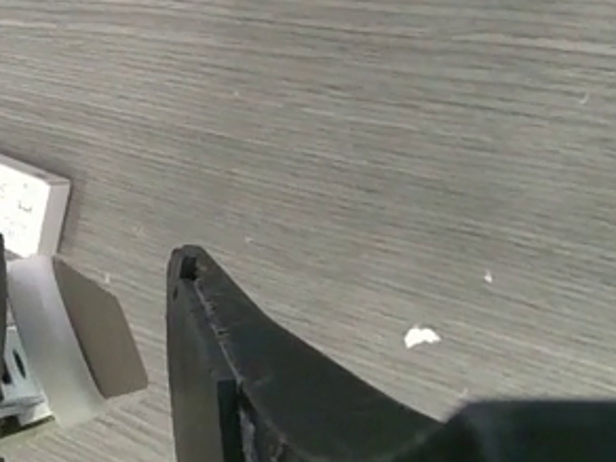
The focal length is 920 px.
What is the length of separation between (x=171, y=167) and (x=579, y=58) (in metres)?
0.135

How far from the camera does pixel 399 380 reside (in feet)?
0.961

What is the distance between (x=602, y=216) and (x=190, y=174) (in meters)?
0.129

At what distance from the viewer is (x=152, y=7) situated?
32.1 centimetres

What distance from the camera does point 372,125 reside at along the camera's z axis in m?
0.291

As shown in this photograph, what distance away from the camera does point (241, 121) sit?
31.0cm

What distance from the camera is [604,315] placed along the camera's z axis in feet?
0.881

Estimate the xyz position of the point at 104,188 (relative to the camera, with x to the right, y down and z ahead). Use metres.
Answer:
(-0.076, -0.016, 0.335)

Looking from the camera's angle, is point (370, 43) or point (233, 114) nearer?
point (370, 43)

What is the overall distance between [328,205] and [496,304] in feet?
0.189

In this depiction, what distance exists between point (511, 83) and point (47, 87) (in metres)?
0.172

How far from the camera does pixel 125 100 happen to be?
328mm

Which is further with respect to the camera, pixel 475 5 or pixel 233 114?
pixel 233 114

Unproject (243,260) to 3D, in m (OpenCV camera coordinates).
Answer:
(-0.023, 0.010, 0.312)

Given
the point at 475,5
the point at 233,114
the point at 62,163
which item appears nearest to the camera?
the point at 475,5

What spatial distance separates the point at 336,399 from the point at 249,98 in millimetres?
229

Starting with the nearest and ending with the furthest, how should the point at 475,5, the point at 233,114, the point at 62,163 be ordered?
the point at 475,5 → the point at 233,114 → the point at 62,163

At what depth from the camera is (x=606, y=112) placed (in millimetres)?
265

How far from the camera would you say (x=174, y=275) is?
0.128 m

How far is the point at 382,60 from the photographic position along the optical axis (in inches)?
11.35

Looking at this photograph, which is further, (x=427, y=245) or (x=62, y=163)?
(x=62, y=163)

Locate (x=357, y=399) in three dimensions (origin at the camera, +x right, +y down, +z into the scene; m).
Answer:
(0.004, 0.015, 0.088)

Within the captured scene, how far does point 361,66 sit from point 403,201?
0.044m
